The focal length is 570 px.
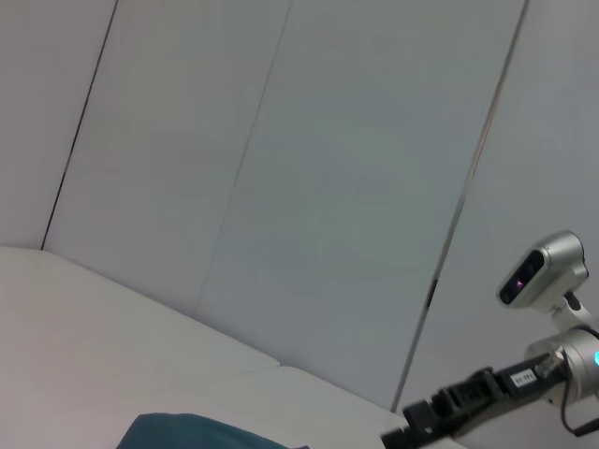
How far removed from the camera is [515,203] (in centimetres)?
80.7

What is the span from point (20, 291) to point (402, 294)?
56.9 cm

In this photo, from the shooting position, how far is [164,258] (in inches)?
42.14

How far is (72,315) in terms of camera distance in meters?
0.810

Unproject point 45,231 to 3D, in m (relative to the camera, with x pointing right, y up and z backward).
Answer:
(-0.512, -0.006, -1.188)

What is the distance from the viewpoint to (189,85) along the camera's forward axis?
3.577 ft

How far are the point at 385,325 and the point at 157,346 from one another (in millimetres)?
336

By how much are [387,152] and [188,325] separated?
1.433 feet

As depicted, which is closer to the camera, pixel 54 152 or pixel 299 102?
pixel 299 102

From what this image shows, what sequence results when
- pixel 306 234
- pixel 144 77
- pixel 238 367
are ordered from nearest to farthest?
1. pixel 238 367
2. pixel 306 234
3. pixel 144 77

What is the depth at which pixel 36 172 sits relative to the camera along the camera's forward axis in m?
1.129

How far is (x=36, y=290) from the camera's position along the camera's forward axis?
885mm

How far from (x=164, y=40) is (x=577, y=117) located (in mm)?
759

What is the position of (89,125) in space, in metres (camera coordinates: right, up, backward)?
(-0.419, 0.211, -1.179)

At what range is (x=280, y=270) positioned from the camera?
95.8 cm

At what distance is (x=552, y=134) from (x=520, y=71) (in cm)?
10.3

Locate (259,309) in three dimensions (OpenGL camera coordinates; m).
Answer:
(-0.057, -0.137, -0.968)

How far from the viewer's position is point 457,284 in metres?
0.829

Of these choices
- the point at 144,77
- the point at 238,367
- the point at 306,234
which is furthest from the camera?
the point at 144,77

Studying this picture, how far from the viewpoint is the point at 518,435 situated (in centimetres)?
77.5

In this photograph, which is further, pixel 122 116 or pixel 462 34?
pixel 122 116

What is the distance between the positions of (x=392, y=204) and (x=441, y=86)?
0.632 feet

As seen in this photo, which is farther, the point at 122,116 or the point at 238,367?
the point at 122,116
